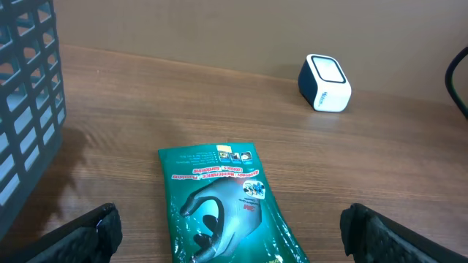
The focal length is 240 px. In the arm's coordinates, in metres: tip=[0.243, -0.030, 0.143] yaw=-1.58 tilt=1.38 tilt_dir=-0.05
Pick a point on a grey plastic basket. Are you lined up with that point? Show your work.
Grey plastic basket: at (26, 87)
Spot straight below the gripper: below the image
Error right in the image ≈ -0.184 m
Error up in the image ≈ 0.140 m
Image right, in the arm's axes = (cos(yaw), sin(yaw)) = (cos(-1.58), sin(-1.58)) = (-0.009, -1.000)
Image up, in the arm's axes = (-sin(yaw), cos(yaw)) = (1.000, -0.009)
Move = error right * image right + error up * image up = -0.184 * (-0.009, -1.000) + 0.140 * (1.000, -0.009) = (0.142, 0.183) m
Target = tip + move = (0.243, -0.030) + (0.142, 0.183) = (0.385, 0.153) m
Distance to move = sqrt(0.142^2 + 0.183^2) = 0.232 m
Lined up (within 0.02 m)? 0.232 >= 0.02, so no
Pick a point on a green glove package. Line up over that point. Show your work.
Green glove package: at (219, 201)
Spot straight below the gripper: below the image
Error right in the image ≈ 0.012 m
Error up in the image ≈ 0.111 m
Image right, in the arm's axes = (cos(yaw), sin(yaw)) = (cos(-1.58), sin(-1.58)) = (-0.009, -1.000)
Image up, in the arm's axes = (-sin(yaw), cos(yaw)) = (1.000, -0.009)
Move = error right * image right + error up * image up = 0.012 * (-0.009, -1.000) + 0.111 * (1.000, -0.009) = (0.111, -0.013) m
Target = tip + move = (0.243, -0.030) + (0.111, -0.013) = (0.354, -0.043) m
Distance to move = sqrt(0.111^2 + (-0.013)^2) = 0.112 m
Already lined up (within 0.02 m)? 0.112 >= 0.02, so no
